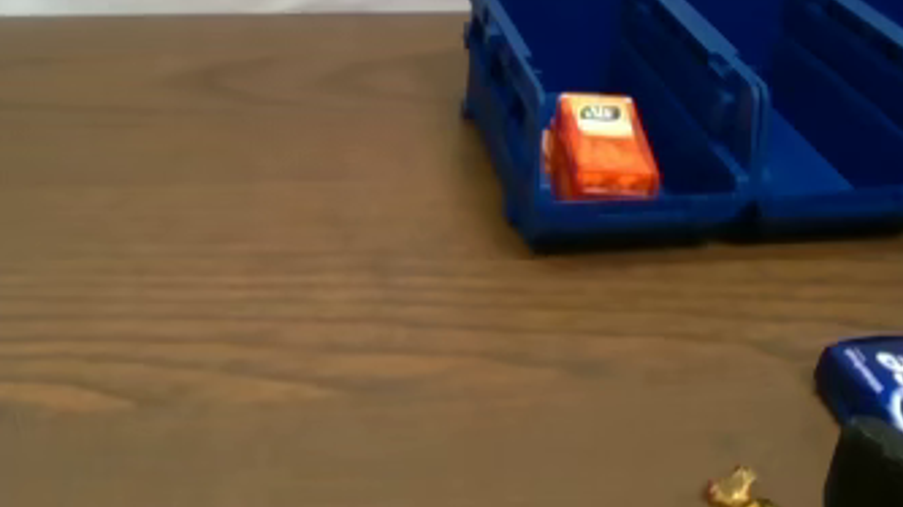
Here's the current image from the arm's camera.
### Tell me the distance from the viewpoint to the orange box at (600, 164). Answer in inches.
Estimated at 15.3in.

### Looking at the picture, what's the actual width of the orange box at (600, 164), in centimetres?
I'd estimate 4.4cm.

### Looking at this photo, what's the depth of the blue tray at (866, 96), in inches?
I'd estimate 17.3in.

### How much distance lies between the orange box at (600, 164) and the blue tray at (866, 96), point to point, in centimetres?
Just about 16.0cm.

